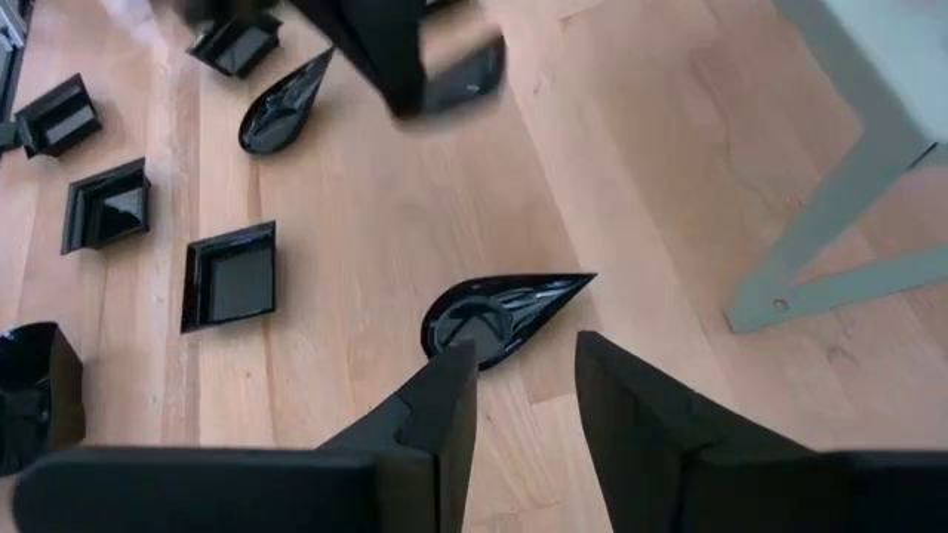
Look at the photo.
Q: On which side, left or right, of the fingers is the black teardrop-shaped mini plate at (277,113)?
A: left
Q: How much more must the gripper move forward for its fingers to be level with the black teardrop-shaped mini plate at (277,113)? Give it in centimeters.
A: 25.8 cm
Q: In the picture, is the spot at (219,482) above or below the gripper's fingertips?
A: below
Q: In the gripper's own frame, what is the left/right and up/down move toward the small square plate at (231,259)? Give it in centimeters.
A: 16.7 cm left and 4.6 cm down
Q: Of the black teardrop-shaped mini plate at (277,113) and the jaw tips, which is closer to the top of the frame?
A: the black teardrop-shaped mini plate at (277,113)
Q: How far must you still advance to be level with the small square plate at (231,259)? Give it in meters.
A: 0.191 m
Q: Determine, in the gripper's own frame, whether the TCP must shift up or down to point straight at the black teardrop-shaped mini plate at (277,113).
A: up
